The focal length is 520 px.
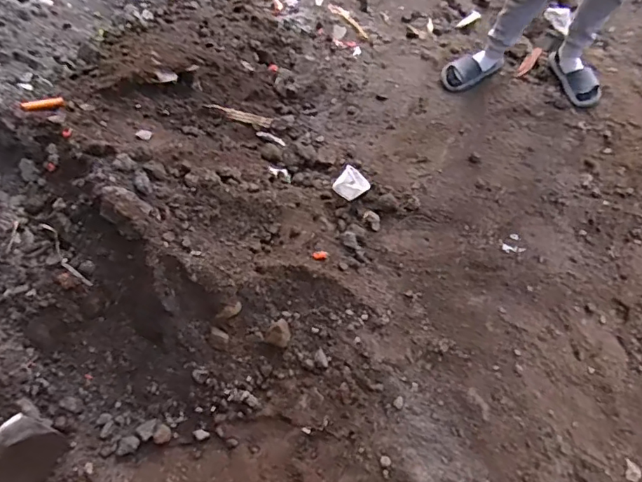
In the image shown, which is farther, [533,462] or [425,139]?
[425,139]

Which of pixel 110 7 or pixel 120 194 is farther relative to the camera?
pixel 110 7

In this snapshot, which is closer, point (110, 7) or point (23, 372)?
point (23, 372)

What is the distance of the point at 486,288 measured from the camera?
1.530 metres

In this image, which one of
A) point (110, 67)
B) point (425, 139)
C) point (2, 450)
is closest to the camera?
point (2, 450)

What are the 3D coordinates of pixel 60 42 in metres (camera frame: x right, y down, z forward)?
(-0.825, -0.630, 1.634)

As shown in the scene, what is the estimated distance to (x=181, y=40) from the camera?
1733 mm

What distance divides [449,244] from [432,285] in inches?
5.93

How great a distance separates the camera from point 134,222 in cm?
126.6

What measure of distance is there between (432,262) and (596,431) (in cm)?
62.1

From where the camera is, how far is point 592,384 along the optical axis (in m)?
1.411

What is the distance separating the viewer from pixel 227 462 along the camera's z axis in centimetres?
129.9

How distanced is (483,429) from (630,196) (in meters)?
0.943

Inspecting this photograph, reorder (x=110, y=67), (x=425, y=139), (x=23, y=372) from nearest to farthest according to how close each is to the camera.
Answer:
(x=23, y=372) < (x=110, y=67) < (x=425, y=139)

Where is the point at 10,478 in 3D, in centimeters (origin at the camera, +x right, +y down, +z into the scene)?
(-70.4, 53.9, 116.7)

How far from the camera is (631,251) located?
1.600 m

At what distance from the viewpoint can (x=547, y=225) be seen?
5.353 ft

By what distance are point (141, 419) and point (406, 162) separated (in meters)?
1.124

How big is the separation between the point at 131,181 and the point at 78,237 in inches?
7.69

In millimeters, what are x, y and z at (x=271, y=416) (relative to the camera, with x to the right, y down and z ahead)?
(-128, 456, 1340)

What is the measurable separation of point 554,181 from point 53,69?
1.615 m

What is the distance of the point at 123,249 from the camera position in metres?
1.297

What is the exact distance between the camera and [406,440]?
1.315m
